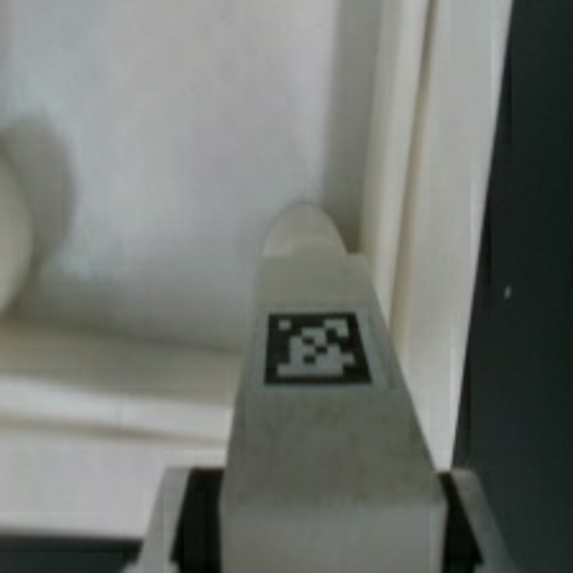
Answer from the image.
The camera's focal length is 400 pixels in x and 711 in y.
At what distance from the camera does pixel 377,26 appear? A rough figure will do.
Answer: 14 cm
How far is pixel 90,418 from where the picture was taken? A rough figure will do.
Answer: 13 cm
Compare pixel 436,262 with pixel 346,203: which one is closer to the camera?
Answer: pixel 436,262
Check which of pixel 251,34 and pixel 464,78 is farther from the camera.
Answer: pixel 251,34
